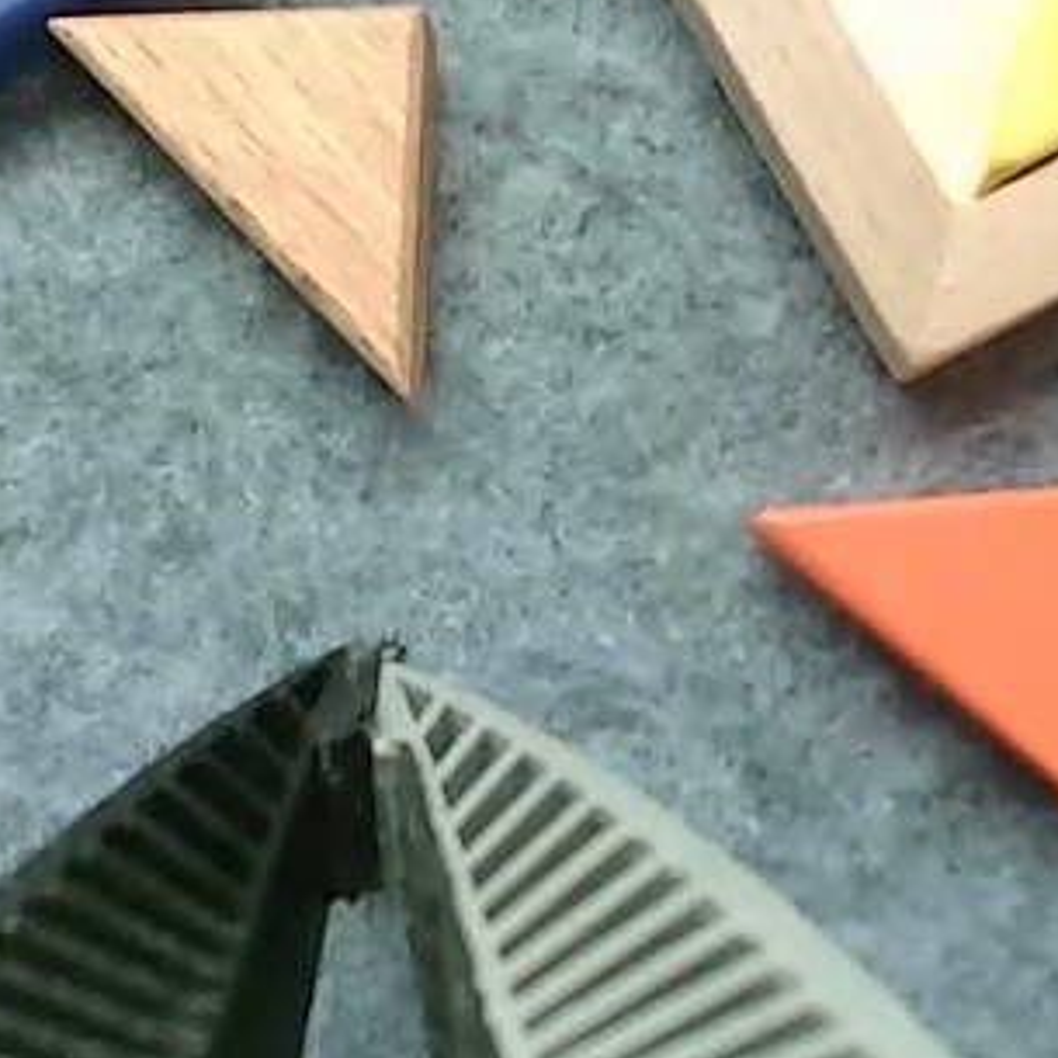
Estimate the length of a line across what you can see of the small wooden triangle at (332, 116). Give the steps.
Physical size ≈ 2.4 cm
Opposite edges: (228, 216), (432, 22)
Apparent size = √((432 − 228)² + (216 − 22)²) = 282 px
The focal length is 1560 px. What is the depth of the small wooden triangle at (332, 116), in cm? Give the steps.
Depth = focal length × physical size / apparent size = 1560 × 2.4 / 282 = 13.3 cm
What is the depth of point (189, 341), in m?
0.14
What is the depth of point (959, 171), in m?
0.13
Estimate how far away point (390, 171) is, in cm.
13.2
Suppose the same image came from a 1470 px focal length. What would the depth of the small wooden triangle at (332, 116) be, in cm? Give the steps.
Depth = focal length × physical size / apparent size = 1470 × 2.4 / 282 = 12.5 cm
